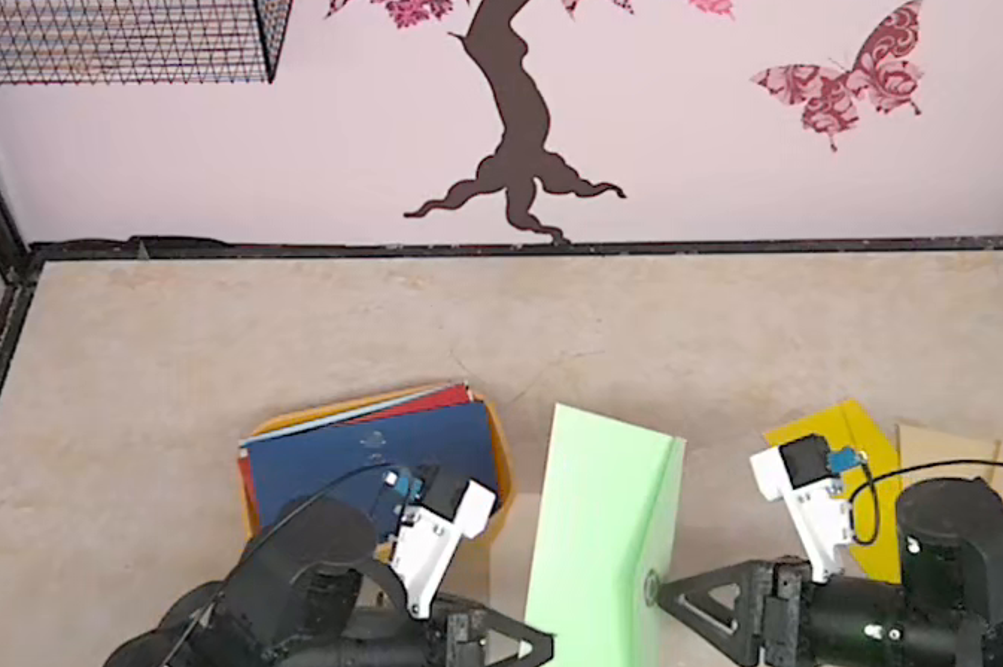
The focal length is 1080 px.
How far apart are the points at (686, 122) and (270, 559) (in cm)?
79.8
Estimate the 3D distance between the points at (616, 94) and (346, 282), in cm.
36.0
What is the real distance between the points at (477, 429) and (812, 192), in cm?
50.3
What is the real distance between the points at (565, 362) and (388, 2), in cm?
40.6
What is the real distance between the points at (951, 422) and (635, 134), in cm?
44.1
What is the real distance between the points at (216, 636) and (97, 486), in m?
0.526
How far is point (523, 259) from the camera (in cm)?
124.7
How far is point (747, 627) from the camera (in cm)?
66.3
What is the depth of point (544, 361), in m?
1.139
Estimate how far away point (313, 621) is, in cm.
56.7
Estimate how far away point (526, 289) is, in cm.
121.8
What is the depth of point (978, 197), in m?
1.245
